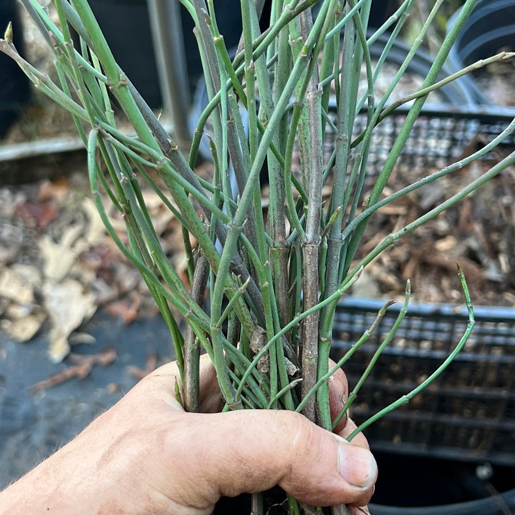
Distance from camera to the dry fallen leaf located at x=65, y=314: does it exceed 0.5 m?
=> Yes
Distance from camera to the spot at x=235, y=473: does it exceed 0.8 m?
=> No
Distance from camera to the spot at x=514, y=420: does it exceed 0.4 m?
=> Yes
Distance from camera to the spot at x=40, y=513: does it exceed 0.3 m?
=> Yes
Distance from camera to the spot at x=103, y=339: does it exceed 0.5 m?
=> Yes
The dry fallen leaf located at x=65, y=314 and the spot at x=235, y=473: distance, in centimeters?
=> 59.4
